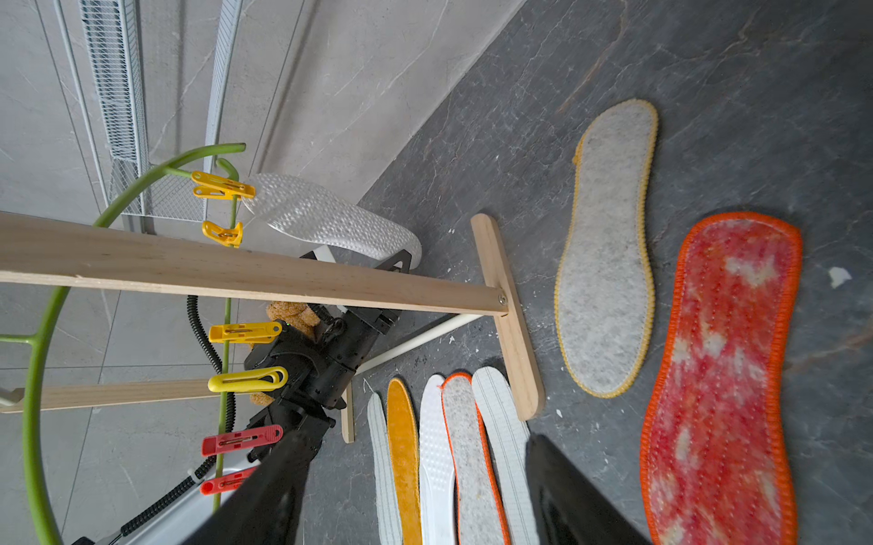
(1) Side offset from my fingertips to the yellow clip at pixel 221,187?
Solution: Left 0.210 m
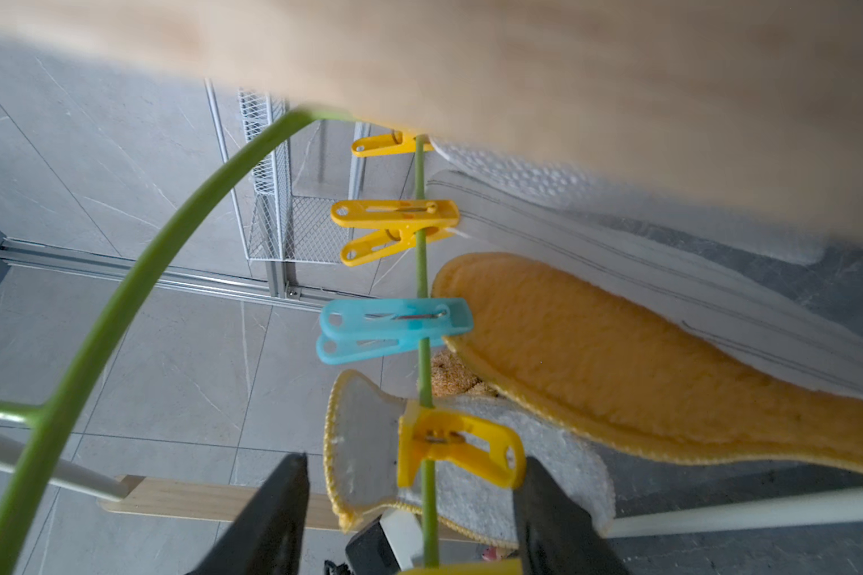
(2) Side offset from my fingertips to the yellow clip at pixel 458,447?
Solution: Right 0.012 m
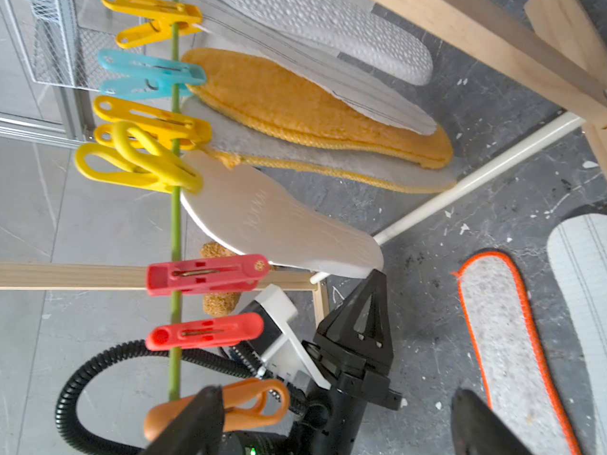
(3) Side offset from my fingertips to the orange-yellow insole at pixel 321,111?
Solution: Left 0.017 m
